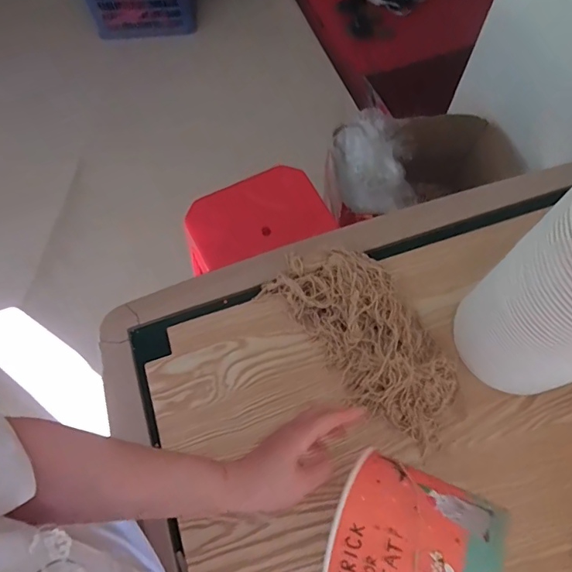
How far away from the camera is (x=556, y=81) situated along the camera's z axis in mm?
1071

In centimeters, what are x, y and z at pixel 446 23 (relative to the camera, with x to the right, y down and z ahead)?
(72.1, -118.2, 201.0)

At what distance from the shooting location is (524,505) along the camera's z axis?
569 millimetres

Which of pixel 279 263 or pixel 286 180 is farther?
pixel 286 180

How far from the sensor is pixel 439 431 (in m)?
0.603

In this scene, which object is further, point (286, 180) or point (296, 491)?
point (286, 180)

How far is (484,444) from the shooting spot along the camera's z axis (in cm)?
60.1

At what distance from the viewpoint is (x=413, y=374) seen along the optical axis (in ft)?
1.856

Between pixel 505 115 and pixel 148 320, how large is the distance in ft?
3.402

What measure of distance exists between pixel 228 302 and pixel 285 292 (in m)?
0.095

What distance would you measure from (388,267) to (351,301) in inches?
4.46

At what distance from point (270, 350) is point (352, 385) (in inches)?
4.97

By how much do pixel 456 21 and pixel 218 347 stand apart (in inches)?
80.95

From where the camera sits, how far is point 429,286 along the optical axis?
683 mm

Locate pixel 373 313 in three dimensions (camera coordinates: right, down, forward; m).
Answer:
(0.120, 0.037, 0.621)

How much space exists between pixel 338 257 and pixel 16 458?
45.6cm

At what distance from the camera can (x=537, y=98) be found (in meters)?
1.111

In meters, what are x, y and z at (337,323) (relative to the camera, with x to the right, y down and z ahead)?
(0.071, 0.052, 0.632)

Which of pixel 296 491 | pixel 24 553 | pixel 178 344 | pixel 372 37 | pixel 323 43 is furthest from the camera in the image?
pixel 323 43

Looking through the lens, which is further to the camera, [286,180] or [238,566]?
[286,180]

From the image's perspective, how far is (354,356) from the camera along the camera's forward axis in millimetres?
611

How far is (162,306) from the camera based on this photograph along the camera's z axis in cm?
68.8

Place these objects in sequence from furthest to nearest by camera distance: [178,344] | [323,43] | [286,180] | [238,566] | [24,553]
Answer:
[323,43] → [286,180] → [178,344] → [238,566] → [24,553]
